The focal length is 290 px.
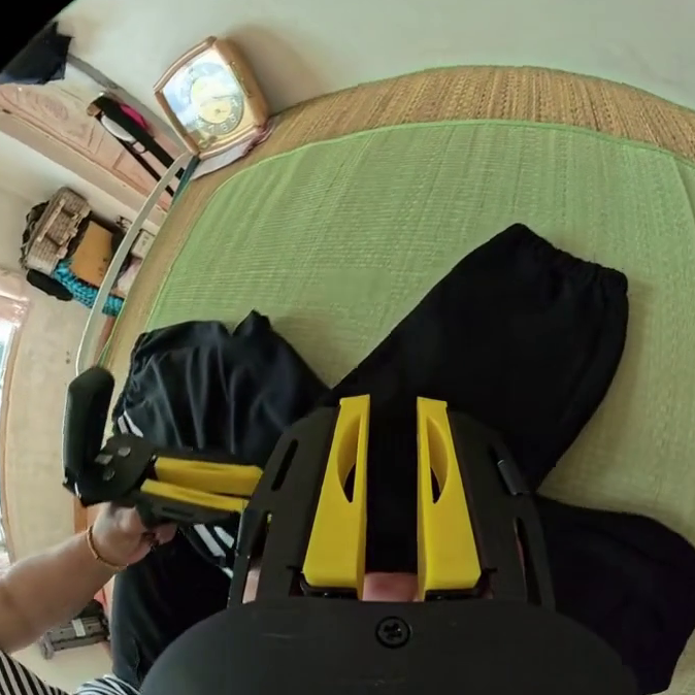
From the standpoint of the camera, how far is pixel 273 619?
1.49 inches

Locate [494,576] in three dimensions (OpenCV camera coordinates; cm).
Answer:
(3.3, 5.1, 4.5)

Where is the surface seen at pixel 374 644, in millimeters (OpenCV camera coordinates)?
(3, 51, 32)

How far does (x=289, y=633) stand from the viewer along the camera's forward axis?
3.5 centimetres

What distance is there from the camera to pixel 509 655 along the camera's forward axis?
1.00 inches

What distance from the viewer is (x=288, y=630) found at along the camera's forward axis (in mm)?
36

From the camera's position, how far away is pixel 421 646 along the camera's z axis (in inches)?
1.22

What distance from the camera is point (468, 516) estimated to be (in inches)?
2.45

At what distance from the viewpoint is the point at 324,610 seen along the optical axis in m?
0.039

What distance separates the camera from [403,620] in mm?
36

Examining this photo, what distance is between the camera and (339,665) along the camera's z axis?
0.096 ft
